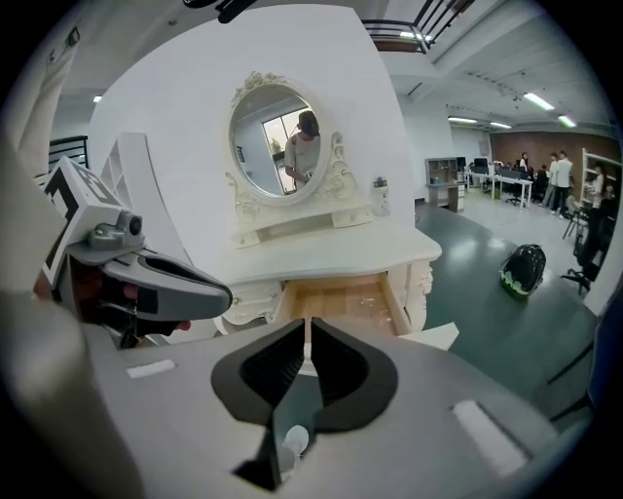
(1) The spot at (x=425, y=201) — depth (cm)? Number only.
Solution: 303.8
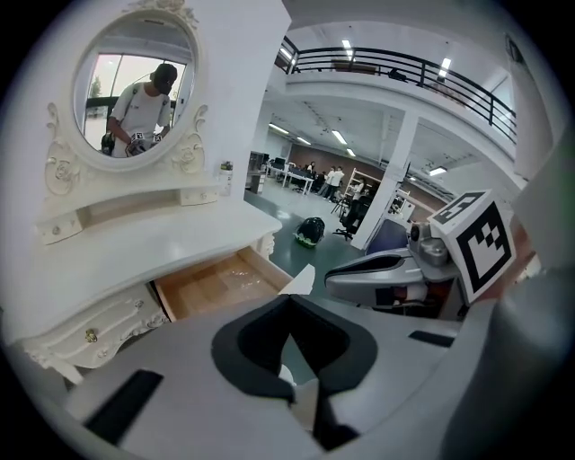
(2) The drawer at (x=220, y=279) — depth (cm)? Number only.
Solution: 40.2
